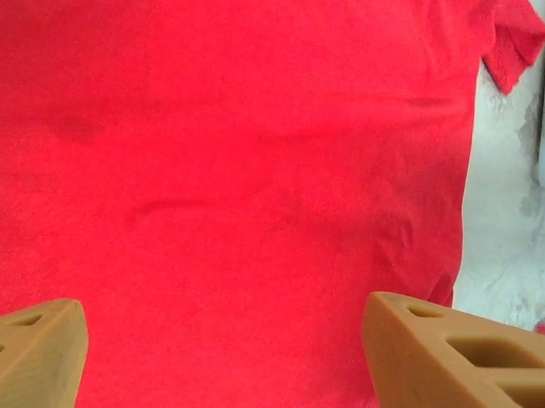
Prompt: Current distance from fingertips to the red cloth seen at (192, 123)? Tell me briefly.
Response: About 14.1cm straight-line.

